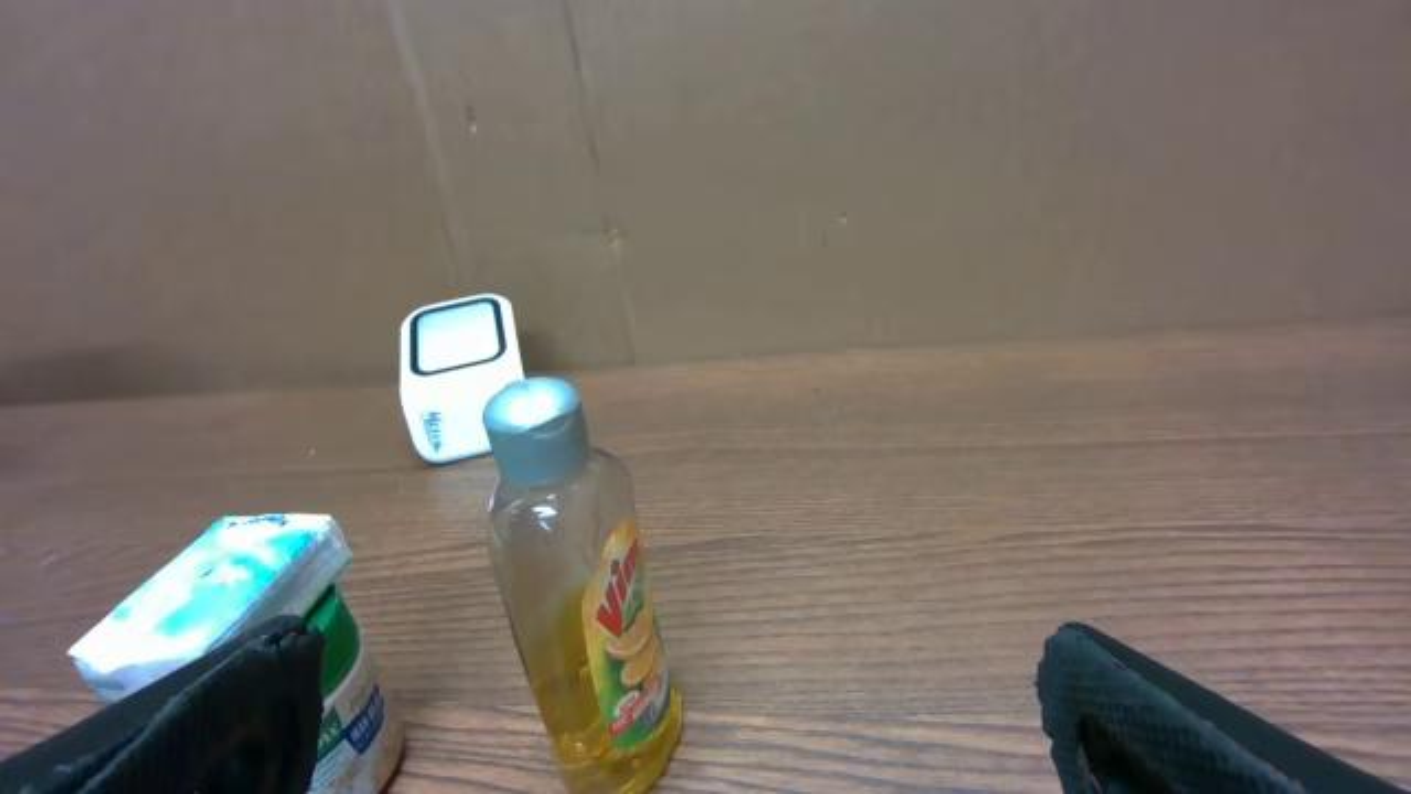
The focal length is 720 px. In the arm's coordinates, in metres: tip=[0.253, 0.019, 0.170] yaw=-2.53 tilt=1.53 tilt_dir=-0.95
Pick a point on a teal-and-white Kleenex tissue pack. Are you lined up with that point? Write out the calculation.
Teal-and-white Kleenex tissue pack: pixel (261, 563)
Spot straight below the gripper: below the image
Offset right in the image ≈ -0.167 m
Offset up in the image ≈ 0.127 m
Image right, in the arm's axes = (cos(yaw), sin(yaw)) = (cos(-2.53), sin(-2.53)) = (-0.819, -0.574)
Image up, in the arm's axes = (-sin(yaw), cos(yaw)) = (0.574, -0.819)
Move = offset right · image right + offset up · image up = -0.167 · (-0.819, -0.574) + 0.127 · (0.574, -0.819) = (0.210, -0.008) m
Goal = tip + move = (0.253, 0.019) + (0.210, -0.008) = (0.463, 0.011) m
Length of the move = √(0.210² + (-0.008)²) = 0.210 m
Lined up (within 0.02 m)? 0.210 ≥ 0.02, so no
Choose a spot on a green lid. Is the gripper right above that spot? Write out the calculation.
Green lid: pixel (336, 614)
Spot straight below the gripper: below the image
Offset right in the image ≈ -0.153 m
Offset up in the image ≈ 0.133 m
Image right, in the arm's axes = (cos(yaw), sin(yaw)) = (cos(-2.53), sin(-2.53)) = (-0.819, -0.574)
Image up, in the arm's axes = (-sin(yaw), cos(yaw)) = (0.574, -0.819)
Move = offset right · image right + offset up · image up = -0.153 · (-0.819, -0.574) + 0.133 · (0.574, -0.819) = (0.202, -0.021) m
Goal = tip + move = (0.253, 0.019) + (0.202, -0.021) = (0.455, -0.002) m
Length of the move = √(0.202² + (-0.021)²) = 0.203 m
Lined up (within 0.02 m)? 0.203 ≥ 0.02, so no
